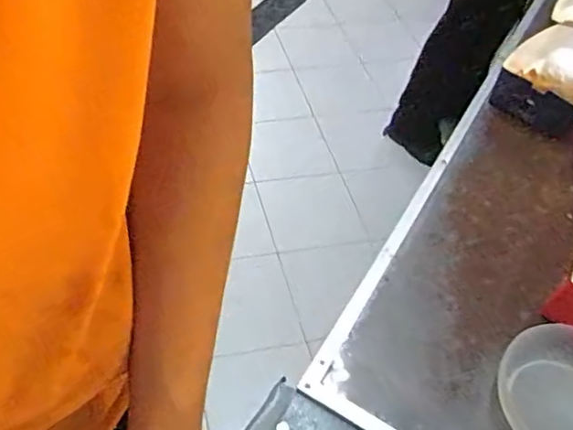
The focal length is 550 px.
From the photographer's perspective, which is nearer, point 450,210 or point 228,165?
point 228,165

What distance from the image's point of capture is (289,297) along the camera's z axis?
158.0cm

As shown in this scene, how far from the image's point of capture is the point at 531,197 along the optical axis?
2.591ft

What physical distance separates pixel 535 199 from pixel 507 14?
1090 millimetres

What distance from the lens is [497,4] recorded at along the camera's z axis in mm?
1722

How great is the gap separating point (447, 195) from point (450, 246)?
8.2 cm

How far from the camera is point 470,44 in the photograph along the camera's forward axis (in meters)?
1.795

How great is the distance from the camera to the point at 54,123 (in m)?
0.229

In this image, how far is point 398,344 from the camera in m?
0.599

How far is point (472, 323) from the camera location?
0.627 metres

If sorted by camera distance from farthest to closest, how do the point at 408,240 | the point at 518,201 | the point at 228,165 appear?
the point at 518,201 > the point at 408,240 > the point at 228,165

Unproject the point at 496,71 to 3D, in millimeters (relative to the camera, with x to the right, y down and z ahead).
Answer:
(312, -214, 886)

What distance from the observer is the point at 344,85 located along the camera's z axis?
7.858ft

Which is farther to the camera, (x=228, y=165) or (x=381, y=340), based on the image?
(x=381, y=340)

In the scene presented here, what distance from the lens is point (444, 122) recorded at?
6.135 ft

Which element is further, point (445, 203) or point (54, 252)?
point (445, 203)

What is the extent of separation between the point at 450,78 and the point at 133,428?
1722 mm

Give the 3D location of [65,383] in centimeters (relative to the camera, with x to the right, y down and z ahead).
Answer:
(-13.5, 10.3, 32.0)

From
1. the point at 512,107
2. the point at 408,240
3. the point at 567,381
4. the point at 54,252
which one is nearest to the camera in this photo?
the point at 54,252

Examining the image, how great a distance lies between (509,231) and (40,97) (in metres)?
0.643

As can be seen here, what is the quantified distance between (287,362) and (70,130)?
4.380 feet

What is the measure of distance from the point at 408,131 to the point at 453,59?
10.79 inches

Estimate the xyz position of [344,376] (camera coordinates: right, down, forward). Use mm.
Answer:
(56, 162, 558)
